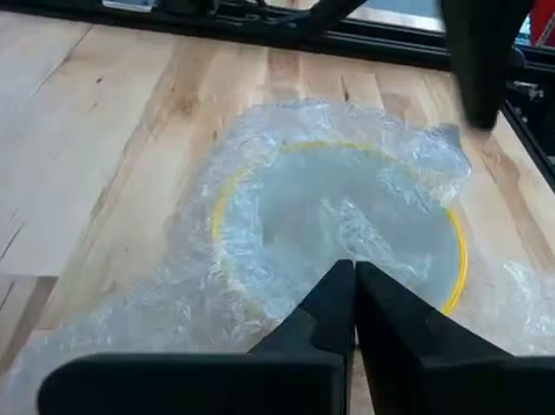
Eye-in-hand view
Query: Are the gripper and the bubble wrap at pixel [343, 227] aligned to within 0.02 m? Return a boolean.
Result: true
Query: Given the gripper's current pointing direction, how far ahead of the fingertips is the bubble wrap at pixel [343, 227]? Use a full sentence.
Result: Measured along the approach axis, the fingertips are short of the bubble wrap at pixel [343, 227] by 21 mm.
